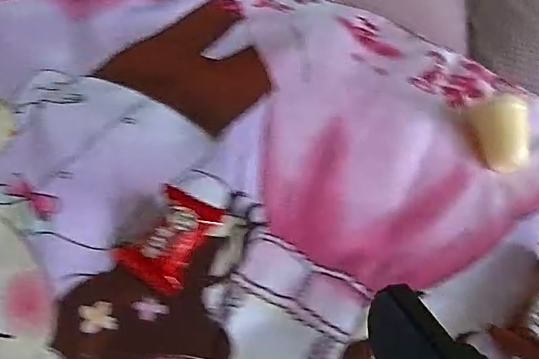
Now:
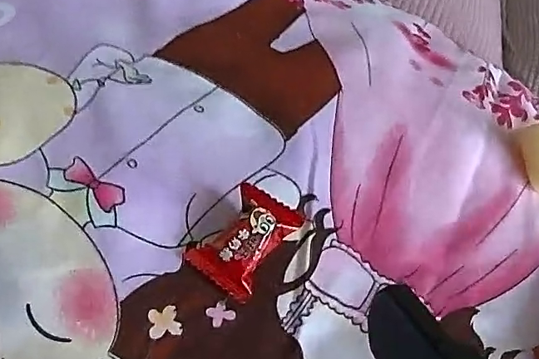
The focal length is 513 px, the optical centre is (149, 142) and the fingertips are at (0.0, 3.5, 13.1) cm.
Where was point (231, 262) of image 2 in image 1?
[157, 259]
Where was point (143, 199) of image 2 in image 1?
[77, 206]
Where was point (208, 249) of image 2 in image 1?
[134, 248]
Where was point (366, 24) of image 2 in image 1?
[307, 24]
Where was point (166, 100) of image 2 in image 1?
[100, 116]
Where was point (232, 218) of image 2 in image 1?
[156, 219]
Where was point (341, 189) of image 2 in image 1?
[273, 184]
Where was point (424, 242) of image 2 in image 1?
[363, 228]
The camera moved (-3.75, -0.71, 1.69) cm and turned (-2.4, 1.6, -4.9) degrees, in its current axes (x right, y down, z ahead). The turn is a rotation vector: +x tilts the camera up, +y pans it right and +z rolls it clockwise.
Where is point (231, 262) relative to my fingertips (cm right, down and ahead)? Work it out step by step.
In image 1: (157, 259)
Lens distortion: small
With the camera's turn undone = (157, 259) rotated by (2.4, -1.6, 4.9) degrees = (134, 236)
Shift in x = 134 - 231 = -97 px
Pixels from centre = 134 - 149 = -15 px
Depth = (focal length * move right - pixels from centre * move ahead) / shift = (513 * (-3.75) - (-15) * 1.69) / (-97) = (-1923.75 - (-25.35)) / (-97) = -1898.4 / (-97) = 19.6 cm
Right of the camera ~ 3.2 cm
Down from the camera ~ 4.7 cm
Offset = (right, down, depth) - fingertips = (3.2, 4.7, 19.6) - (0.0, 3.5, 13.1) = (3.2, 1.2, 6.5) cm
Between the fingers? no
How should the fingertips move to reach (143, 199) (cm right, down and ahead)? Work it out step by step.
In image 1: (77, 206)
Lens distortion: small
With the camera's turn undone = (77, 206) rotated by (2.4, -1.6, 4.9) degrees = (58, 178)
Shift in x = 58 - 143 = -85 px
Pixels from centre = 58 - 149 = -91 px
Depth = (focal length * move right - pixels from centre * move ahead) / shift = (513 * (-3.75) - (-91) * 1.69) / (-85) = (-1923.75 - (-153.79)) / (-85) = -1769.96 / (-85) = 20.8 cm
Right of the camera = (x - centre x) * depth / focal length = (143 - 149) * 20.8 / 513 = -0.2 cm
Down from the camera = (y - centre y) * depth / focal length = (199 - 142) * 20.8 / 513 = 2.3 cm
Offset = (right, down, depth) - fingertips = (-0.2, 2.3, 20.8) - (0.0, 3.5, 13.1) = (-0.2, -1.2, 7.7) cm
Between the fingers? no
